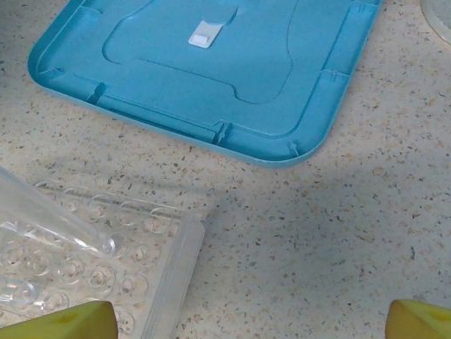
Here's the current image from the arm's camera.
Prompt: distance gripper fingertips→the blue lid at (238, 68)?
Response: Around 21.0 centimeters.

